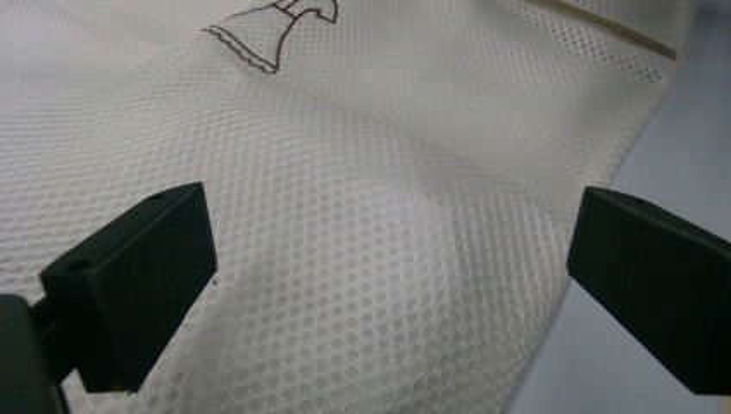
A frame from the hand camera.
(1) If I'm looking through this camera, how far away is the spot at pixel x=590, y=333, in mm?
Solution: Roughly 133 millimetres.
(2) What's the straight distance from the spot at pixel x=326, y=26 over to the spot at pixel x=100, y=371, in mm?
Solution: Roughly 199 millimetres.
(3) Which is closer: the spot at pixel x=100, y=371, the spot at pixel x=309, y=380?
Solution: The spot at pixel x=100, y=371.
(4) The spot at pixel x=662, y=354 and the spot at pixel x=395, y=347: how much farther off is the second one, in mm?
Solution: Roughly 34 millimetres.
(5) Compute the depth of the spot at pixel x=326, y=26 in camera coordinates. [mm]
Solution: Roughly 210 millimetres.
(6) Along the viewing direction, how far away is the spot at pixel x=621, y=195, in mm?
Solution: Roughly 83 millimetres.
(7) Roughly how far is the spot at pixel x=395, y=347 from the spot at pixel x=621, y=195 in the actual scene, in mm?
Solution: Roughly 67 millimetres.
